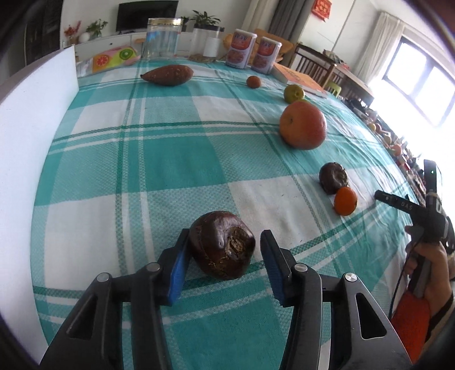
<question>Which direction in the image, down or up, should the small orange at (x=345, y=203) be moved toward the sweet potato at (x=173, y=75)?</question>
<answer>Up</answer>
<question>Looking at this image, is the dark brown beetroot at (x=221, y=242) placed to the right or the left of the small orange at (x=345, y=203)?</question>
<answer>Left</answer>
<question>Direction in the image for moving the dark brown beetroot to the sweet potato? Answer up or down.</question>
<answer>Up</answer>
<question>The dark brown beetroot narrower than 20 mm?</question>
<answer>No</answer>
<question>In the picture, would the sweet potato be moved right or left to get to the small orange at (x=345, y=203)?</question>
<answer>Right</answer>
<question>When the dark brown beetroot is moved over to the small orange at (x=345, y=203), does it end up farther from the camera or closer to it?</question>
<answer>Farther</answer>
